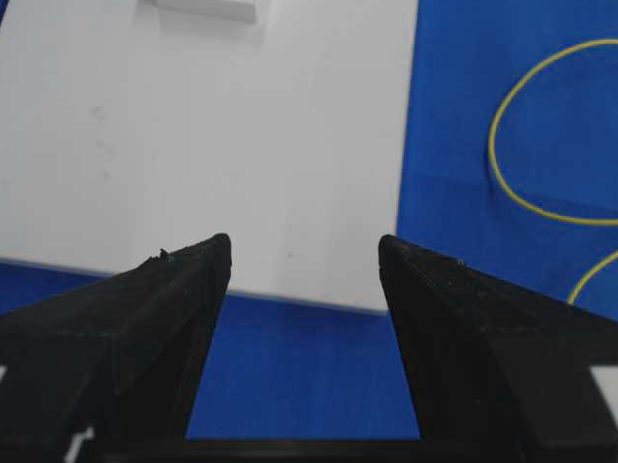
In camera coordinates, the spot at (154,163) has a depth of 12.1 inches.
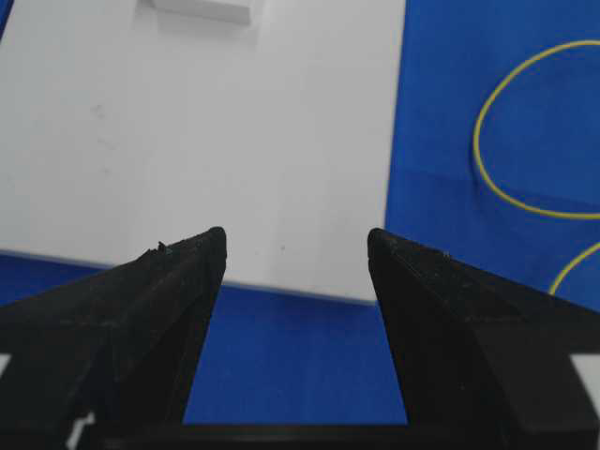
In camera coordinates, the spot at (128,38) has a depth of 12.9 inches.
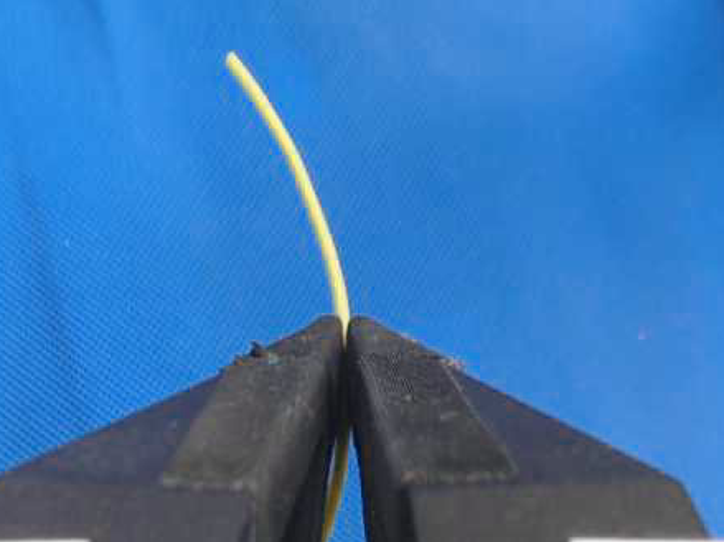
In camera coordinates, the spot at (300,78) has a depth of 9.4 inches.
